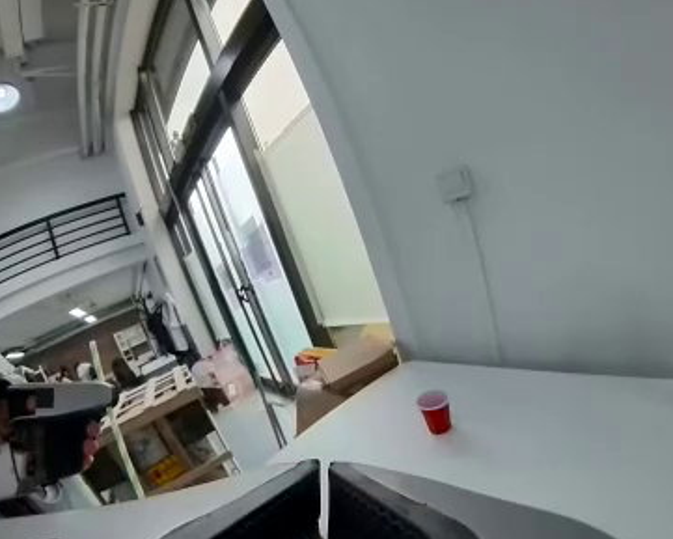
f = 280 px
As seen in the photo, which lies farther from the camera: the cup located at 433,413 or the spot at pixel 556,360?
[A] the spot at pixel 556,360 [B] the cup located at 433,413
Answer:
A
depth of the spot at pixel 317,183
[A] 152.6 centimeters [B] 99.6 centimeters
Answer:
A
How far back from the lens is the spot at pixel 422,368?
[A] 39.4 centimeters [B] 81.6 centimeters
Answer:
B
